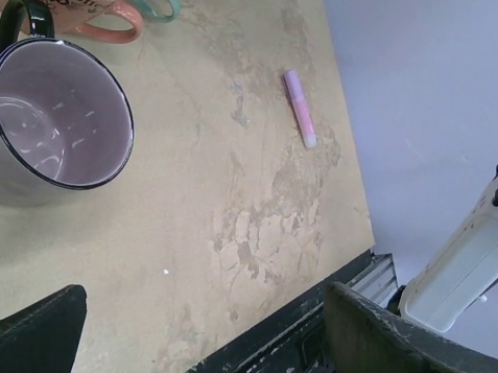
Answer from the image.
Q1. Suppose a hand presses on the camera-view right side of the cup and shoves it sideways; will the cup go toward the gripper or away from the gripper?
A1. away from the gripper

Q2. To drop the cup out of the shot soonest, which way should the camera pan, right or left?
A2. right

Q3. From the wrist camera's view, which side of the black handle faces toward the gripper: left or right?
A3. right

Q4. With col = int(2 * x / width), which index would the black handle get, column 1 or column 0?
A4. column 0

